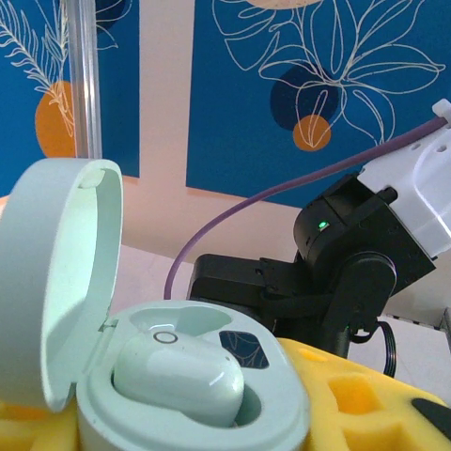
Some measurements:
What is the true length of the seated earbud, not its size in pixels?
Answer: Roughly 2.2 cm
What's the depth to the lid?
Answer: Roughly 4.9 cm
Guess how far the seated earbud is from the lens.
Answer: Roughly 5.8 cm
